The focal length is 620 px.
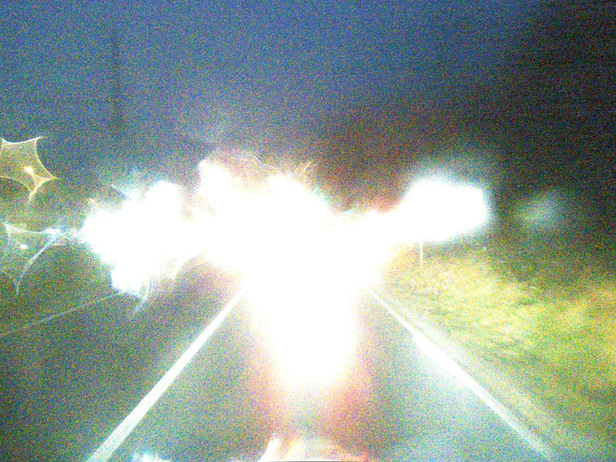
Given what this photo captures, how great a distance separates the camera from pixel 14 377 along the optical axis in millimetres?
6642

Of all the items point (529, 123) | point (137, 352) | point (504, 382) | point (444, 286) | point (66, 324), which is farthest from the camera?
point (529, 123)

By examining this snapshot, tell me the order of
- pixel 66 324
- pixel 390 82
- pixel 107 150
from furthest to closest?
pixel 107 150
pixel 390 82
pixel 66 324

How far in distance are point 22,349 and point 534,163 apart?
13185mm

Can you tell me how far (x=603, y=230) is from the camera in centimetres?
1266

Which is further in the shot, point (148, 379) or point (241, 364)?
point (241, 364)

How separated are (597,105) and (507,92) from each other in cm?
231

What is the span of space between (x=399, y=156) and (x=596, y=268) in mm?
8267

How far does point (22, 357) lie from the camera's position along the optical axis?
7638mm

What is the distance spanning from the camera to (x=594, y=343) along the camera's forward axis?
22.1 ft

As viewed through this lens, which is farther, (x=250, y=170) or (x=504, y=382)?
(x=250, y=170)

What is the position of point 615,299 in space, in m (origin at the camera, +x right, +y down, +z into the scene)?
(3.89, 0.83, 7.82)

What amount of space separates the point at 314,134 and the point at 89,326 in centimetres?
626

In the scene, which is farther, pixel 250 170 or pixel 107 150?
pixel 107 150

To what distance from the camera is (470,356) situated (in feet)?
24.1

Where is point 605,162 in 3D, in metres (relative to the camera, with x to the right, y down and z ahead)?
(5.92, -1.30, 12.31)

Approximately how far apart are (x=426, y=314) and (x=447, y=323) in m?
1.12

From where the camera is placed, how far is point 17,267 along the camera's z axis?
20.5 metres

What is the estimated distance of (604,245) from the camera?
11649 mm

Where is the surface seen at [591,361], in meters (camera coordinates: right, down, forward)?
(2.90, 1.28, 6.35)

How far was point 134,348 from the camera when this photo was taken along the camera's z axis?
821 cm

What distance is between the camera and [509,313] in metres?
9.36

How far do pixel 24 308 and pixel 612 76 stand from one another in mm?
14310
